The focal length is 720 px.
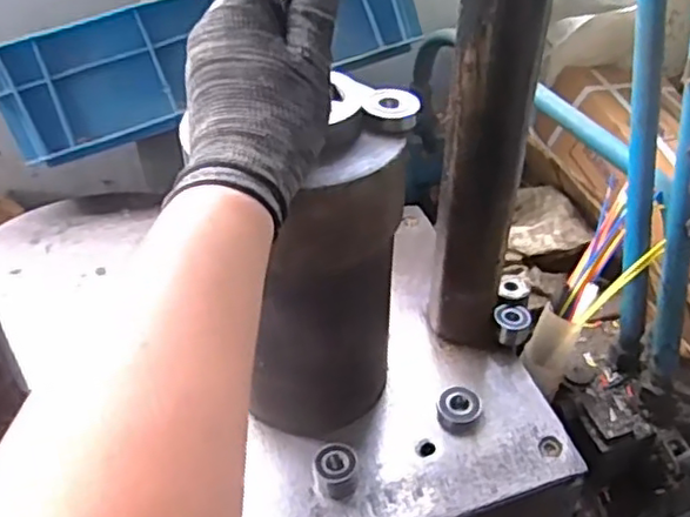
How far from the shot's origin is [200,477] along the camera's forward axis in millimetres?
261

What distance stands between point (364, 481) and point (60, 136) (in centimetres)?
46.9

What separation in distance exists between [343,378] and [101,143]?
0.397 metres

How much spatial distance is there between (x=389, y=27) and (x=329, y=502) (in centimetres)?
50.3

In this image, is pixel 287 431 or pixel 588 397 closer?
pixel 287 431

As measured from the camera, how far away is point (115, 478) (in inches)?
9.51

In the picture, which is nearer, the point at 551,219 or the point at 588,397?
the point at 588,397

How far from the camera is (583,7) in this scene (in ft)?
3.643

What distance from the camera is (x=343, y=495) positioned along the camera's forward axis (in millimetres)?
569

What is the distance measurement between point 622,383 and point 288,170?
1.702ft

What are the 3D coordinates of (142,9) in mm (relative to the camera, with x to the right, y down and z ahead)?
(-198, -250, 760)

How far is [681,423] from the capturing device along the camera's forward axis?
73.5 cm

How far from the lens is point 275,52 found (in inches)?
15.26

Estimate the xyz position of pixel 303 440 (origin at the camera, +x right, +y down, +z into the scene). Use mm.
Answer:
(-30, 147, 603)

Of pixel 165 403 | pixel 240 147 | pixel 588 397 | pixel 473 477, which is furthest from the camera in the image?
pixel 588 397

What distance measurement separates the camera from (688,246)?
1.985ft

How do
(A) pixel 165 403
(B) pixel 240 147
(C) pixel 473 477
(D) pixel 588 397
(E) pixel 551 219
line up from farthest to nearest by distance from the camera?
1. (E) pixel 551 219
2. (D) pixel 588 397
3. (C) pixel 473 477
4. (B) pixel 240 147
5. (A) pixel 165 403

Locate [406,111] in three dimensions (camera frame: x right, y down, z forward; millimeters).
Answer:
(43, -101, 491)

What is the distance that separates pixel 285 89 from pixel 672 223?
39.6 centimetres

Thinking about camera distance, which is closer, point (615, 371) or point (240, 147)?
point (240, 147)

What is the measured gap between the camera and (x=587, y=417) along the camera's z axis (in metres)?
0.725

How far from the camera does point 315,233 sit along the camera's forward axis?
1.533ft

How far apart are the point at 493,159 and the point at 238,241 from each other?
0.277 meters
